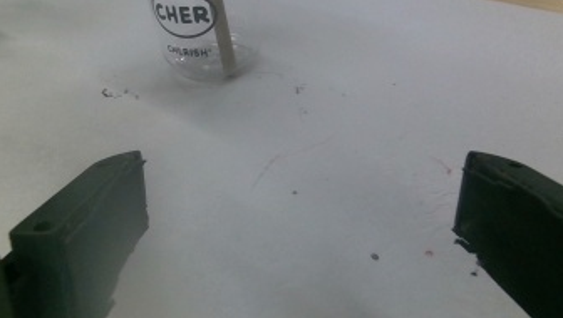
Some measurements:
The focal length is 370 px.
Is distance camera to the stick @ x=218, y=19 smaller than 20 inches?
Answer:
yes
State how much farther from the camera the point at x=342, y=39 is than the point at x=25, y=164. Roughly is fine.
Answer:
4 inches
How far from the camera would you say the point at x=470, y=9 is? Roughly is fine.
Answer:
13 inches
